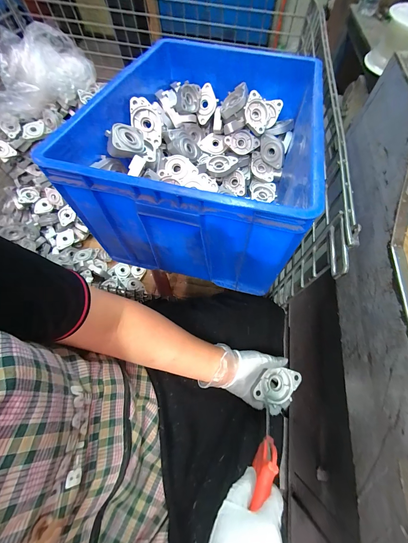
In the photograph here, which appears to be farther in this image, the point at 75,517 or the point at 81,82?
the point at 81,82

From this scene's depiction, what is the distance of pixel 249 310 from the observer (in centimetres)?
46.7

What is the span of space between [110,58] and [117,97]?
31.11 inches

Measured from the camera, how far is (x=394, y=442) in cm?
25.2

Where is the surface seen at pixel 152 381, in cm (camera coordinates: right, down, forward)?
(-8.2, 18.2, 41.1)

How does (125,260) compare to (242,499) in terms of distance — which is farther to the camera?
(125,260)

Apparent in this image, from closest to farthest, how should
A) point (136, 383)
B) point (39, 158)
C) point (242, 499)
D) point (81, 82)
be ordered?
point (242, 499), point (39, 158), point (136, 383), point (81, 82)

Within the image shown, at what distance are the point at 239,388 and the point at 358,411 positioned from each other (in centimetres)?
19.0

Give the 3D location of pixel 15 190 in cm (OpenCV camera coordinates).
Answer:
(-82.9, -37.2, 103.6)

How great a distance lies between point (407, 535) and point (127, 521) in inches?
13.03

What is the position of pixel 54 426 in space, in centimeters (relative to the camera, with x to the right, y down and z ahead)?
(-12.8, 13.3, 22.4)

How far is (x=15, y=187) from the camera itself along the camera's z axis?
104.7 centimetres

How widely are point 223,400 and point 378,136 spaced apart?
541 millimetres

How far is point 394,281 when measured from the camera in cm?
27.3

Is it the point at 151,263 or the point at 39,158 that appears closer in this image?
the point at 39,158

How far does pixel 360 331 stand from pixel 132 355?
337 mm

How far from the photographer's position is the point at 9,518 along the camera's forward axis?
188 millimetres

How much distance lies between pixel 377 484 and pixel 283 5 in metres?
1.44

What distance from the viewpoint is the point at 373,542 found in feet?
0.89

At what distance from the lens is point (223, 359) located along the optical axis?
410 mm

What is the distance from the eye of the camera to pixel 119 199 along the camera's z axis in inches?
13.75

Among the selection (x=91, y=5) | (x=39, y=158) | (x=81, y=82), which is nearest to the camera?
(x=39, y=158)

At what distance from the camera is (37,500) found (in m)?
0.21
